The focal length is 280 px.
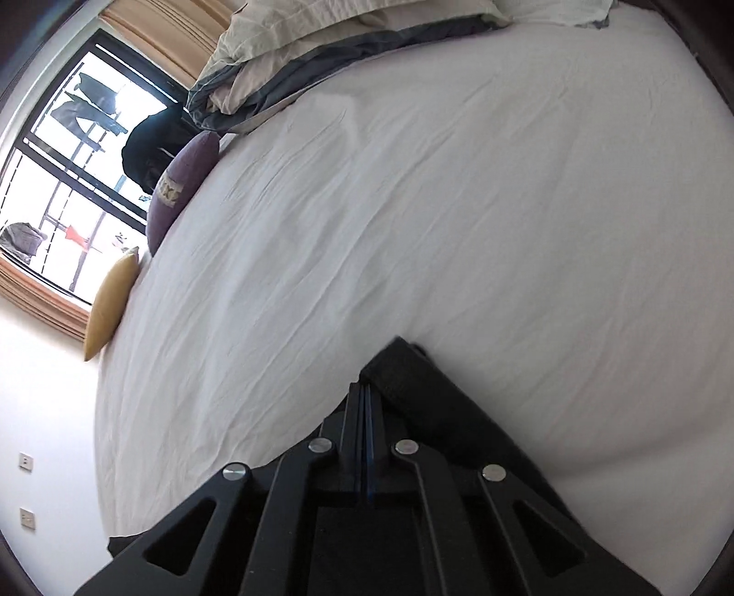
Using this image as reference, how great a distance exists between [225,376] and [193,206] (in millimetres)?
591

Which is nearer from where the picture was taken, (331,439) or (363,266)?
(331,439)

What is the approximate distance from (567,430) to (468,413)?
1.56 inches

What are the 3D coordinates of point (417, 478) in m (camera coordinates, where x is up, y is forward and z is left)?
(-0.041, 0.062, -0.013)

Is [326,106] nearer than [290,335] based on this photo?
No

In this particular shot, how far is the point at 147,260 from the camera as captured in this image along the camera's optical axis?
720 millimetres

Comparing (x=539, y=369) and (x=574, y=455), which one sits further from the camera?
(x=539, y=369)

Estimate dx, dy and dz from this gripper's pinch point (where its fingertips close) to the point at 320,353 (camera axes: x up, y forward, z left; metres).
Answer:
(0.018, 0.018, 0.026)

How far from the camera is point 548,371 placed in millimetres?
89

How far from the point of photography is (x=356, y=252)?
0.545ft

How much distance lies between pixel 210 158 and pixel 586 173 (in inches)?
34.89

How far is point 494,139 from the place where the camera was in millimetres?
149

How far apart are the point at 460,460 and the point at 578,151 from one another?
180mm

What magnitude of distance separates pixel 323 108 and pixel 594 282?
1.513 feet

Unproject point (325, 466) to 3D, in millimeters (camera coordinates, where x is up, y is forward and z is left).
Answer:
(-42, 71, 12)

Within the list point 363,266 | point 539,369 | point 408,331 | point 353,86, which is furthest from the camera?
point 353,86

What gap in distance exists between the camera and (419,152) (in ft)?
0.59

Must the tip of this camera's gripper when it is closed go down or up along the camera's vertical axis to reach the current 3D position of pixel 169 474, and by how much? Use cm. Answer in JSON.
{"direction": "down", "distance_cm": 11.1}

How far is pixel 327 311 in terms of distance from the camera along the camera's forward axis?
158mm

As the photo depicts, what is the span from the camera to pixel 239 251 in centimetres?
26.2

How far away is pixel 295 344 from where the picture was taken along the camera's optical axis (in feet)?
0.53

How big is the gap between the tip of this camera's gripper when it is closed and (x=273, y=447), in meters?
0.06

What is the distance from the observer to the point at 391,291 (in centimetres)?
14.1

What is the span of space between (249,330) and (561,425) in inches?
7.67

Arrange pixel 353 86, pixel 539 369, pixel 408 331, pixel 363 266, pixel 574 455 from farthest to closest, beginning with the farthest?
pixel 353 86 → pixel 363 266 → pixel 408 331 → pixel 539 369 → pixel 574 455

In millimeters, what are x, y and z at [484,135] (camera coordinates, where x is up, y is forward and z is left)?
(128, 155, -83)

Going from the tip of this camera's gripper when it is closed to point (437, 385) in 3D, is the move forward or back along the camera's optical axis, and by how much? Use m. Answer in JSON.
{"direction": "back", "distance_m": 0.029}
